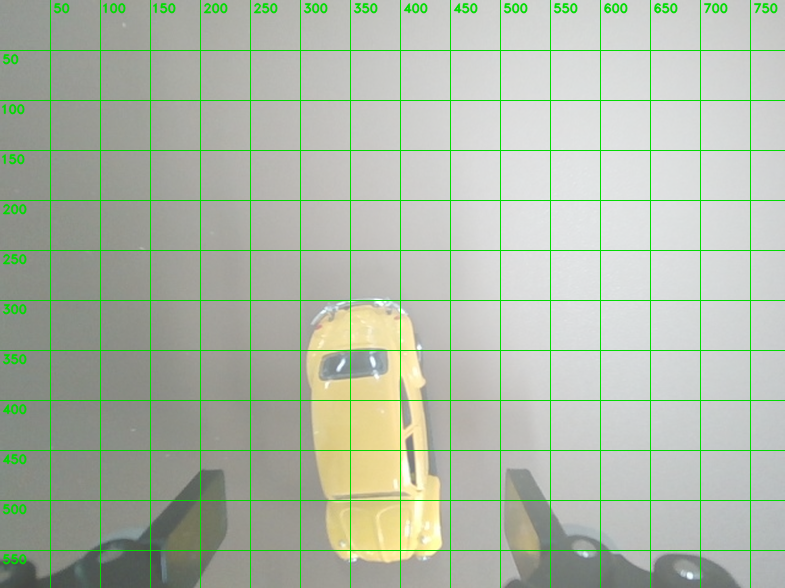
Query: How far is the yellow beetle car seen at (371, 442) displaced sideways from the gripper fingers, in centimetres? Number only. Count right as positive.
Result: 0.1
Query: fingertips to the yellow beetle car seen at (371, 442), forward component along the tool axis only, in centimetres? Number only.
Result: 0.9
